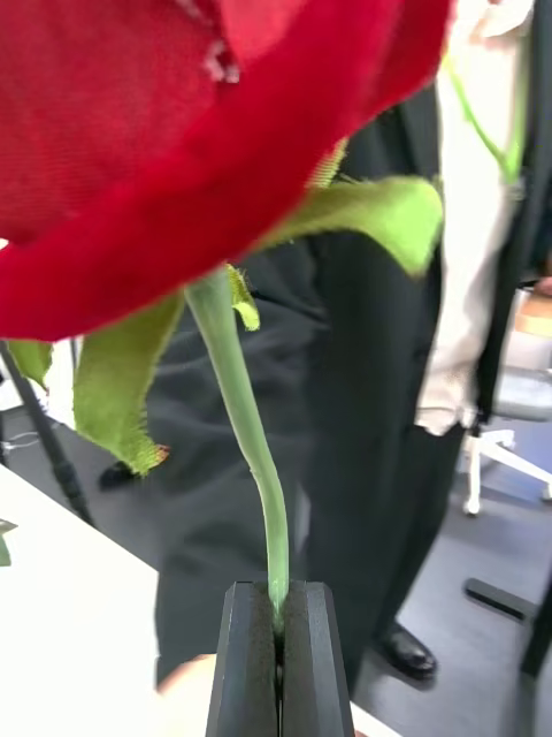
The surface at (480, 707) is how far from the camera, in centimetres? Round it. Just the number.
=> 109
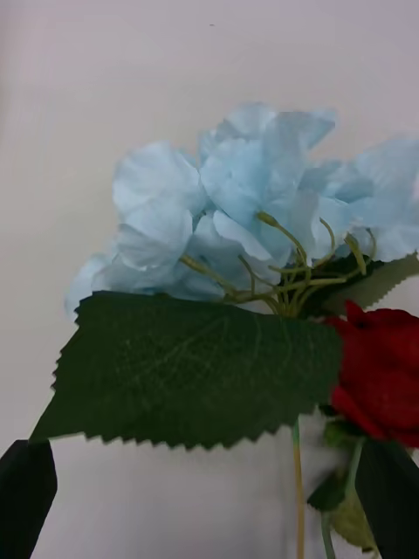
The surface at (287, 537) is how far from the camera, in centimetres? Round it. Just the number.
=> 21
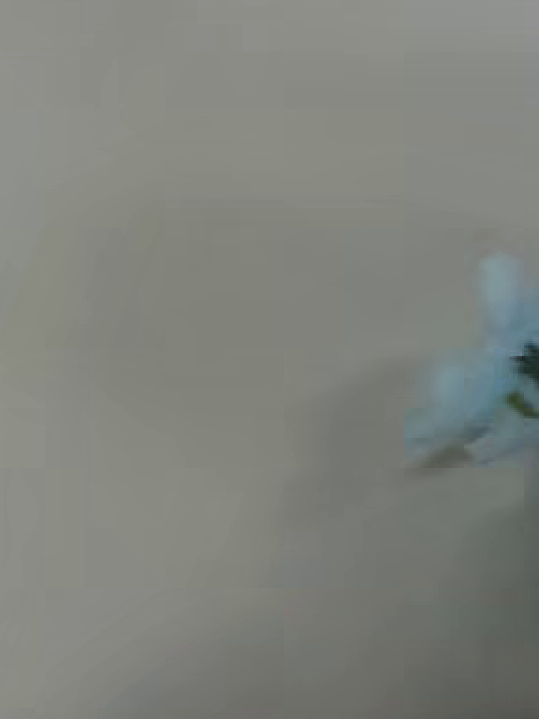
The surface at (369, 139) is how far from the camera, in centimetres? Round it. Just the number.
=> 22
